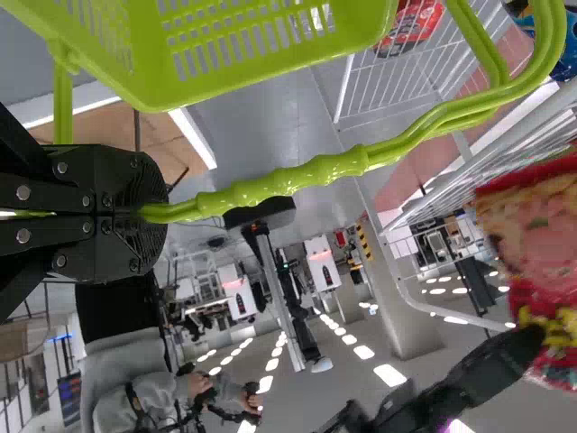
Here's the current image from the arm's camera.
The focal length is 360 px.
**Question:** How far is the basket at (162, 86) away from the spot at (288, 37) in millimetres?
**Answer:** Approx. 123 millimeters

**Question:** How far does the camera sit from the basket at (162, 86) in millimetres?
**Answer:** Approx. 320 millimeters

**Question:** depth from camera for the spot at (208, 43)
I need it in millimetres.
**Answer:** Approx. 323 millimeters

**Question:** Tell me the distance between the camera and the spot at (194, 59). I need it in millimetres.
**Answer:** Approx. 325 millimeters

**Question:** dist the spot at (256, 18) to the spot at (262, 39) in millimetres?
**Answer:** Approx. 18 millimeters

**Question:** What distance separates the spot at (256, 18) from the camera in millimetres?
**Answer:** Approx. 316 millimeters

**Question:** Work out how far the spot at (262, 39) is from the camera's viewpoint. I need it in millimetres.
**Answer:** Approx. 323 millimeters

